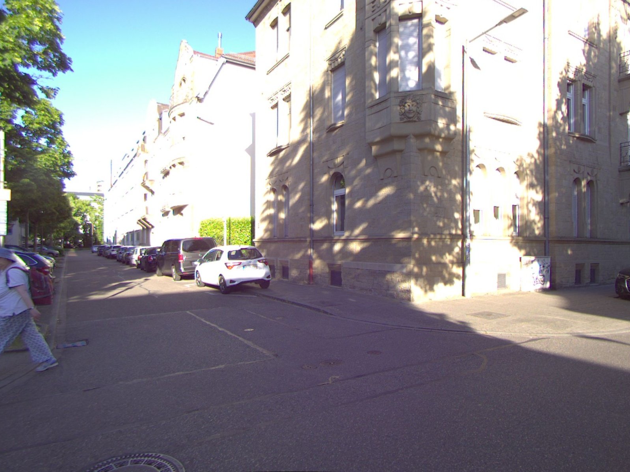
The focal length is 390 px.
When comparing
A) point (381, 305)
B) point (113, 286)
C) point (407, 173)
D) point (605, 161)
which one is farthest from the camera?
point (605, 161)

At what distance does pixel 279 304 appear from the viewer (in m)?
10.0

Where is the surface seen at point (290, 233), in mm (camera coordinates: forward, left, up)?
(15168, 980, 102)

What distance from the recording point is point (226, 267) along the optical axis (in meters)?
12.3

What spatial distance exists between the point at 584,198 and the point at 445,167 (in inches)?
314

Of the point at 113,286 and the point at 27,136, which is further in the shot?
the point at 27,136

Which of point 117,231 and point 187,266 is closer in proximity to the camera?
point 187,266

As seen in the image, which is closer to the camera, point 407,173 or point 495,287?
point 407,173

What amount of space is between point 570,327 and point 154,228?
126ft

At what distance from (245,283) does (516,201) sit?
31.8 feet

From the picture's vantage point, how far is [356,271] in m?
12.0

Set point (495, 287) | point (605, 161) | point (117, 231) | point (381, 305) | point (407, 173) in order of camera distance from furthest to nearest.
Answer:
point (117, 231) → point (605, 161) → point (495, 287) → point (407, 173) → point (381, 305)

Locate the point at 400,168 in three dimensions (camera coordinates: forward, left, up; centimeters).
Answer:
(1061, -228, 174)

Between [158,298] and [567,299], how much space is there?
448 inches

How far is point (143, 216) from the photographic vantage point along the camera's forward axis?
41863 mm

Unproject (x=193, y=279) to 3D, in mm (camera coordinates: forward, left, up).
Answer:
(16300, 5234, -1781)

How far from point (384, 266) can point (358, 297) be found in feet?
4.15

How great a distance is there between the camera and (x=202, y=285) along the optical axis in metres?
13.9

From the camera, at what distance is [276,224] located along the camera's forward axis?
1618 centimetres

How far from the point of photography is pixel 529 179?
13606 mm

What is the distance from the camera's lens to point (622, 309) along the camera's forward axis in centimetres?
966

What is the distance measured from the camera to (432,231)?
10810 millimetres

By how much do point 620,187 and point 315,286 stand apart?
13219 millimetres
